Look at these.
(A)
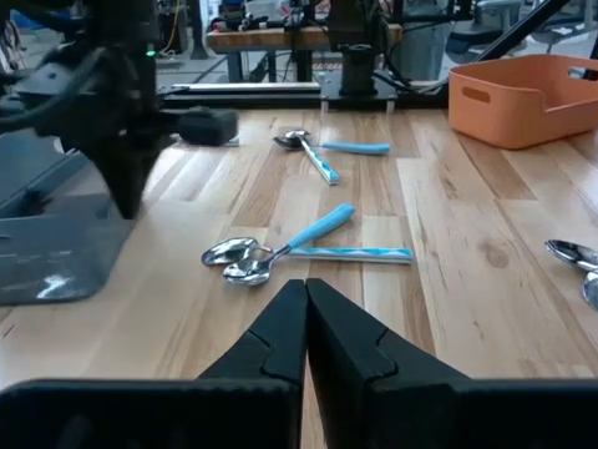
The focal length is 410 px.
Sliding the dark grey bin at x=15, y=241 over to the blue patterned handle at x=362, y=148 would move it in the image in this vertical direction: up.
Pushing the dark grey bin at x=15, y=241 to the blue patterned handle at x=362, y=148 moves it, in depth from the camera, farther
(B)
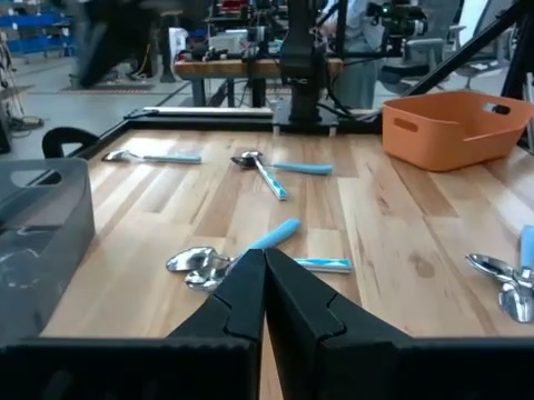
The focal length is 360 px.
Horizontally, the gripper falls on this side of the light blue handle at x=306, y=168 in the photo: left
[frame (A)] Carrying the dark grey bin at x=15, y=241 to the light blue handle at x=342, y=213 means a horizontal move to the right in the frame.
